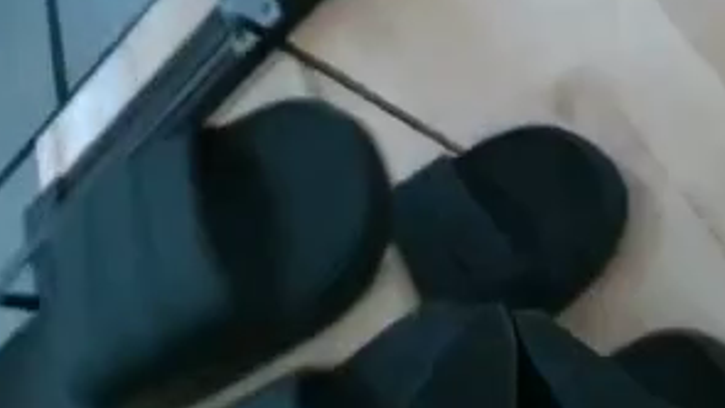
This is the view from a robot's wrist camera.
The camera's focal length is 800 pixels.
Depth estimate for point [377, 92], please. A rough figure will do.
about 0.53m

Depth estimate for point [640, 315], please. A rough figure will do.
about 0.36m

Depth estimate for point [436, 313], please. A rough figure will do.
about 0.23m

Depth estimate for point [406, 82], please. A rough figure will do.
about 0.51m

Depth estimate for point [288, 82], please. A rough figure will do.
about 0.60m

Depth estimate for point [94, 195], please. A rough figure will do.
about 0.32m

